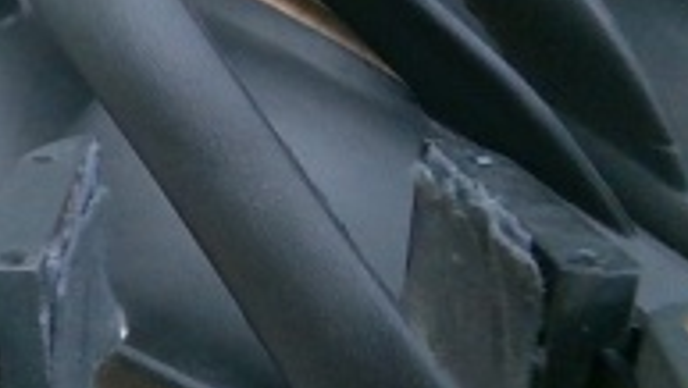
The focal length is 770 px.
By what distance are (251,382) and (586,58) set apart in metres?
0.121

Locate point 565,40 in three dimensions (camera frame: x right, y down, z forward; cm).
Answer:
(5.3, -3.8, 20.8)

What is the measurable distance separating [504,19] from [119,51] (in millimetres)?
106

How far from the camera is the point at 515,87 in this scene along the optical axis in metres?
0.204

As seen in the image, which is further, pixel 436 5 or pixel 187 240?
pixel 436 5

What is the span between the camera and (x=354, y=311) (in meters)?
0.143

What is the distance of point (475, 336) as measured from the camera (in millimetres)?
96

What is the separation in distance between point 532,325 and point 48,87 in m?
0.133

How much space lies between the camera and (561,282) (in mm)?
80

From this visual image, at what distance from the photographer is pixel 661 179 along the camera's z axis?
0.760 feet

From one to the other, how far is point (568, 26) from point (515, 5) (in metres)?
0.014

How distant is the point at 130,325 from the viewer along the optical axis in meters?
0.149

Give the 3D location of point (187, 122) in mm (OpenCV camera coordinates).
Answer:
(-29, -13, 141)

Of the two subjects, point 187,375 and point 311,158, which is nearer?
point 187,375

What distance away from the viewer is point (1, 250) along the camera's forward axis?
72 mm

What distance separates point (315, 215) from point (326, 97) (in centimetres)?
6.5

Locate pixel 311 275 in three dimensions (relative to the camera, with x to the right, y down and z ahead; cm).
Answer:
(-0.6, 1.5, 14.2)

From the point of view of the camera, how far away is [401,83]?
0.213 metres

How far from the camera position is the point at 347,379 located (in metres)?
0.144

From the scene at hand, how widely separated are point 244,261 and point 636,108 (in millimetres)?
124

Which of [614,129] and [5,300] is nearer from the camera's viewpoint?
[5,300]

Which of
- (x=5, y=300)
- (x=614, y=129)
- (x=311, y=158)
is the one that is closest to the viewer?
(x=5, y=300)

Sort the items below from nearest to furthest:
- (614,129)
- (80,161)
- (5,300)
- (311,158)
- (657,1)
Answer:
(5,300) < (80,161) < (311,158) < (614,129) < (657,1)
